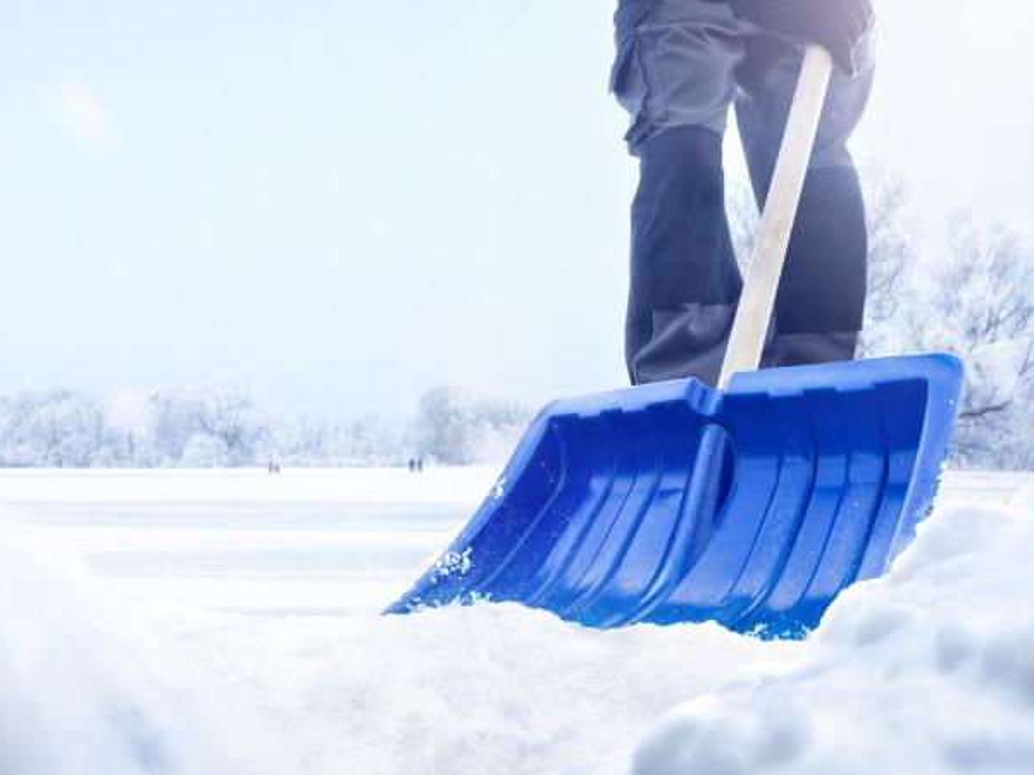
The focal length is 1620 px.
distance camera the snow shovel
Answer in cm. A rough figure will do. Say it as you would aloud. -> One hundred forty-three centimetres.
